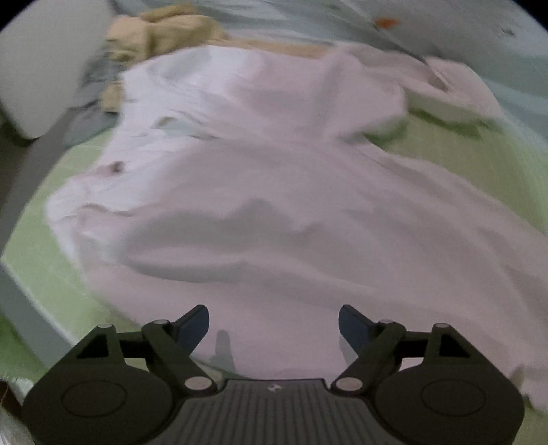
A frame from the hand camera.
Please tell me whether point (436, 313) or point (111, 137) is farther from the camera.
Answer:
Ranking point (436, 313) and point (111, 137) by depth, the farther comes out as point (111, 137).
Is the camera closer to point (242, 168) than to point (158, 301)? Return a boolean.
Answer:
False
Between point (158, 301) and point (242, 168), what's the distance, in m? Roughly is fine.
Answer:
The Euclidean distance from point (158, 301) to point (242, 168) measures 0.16m.
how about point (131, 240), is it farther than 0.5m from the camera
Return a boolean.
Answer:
False
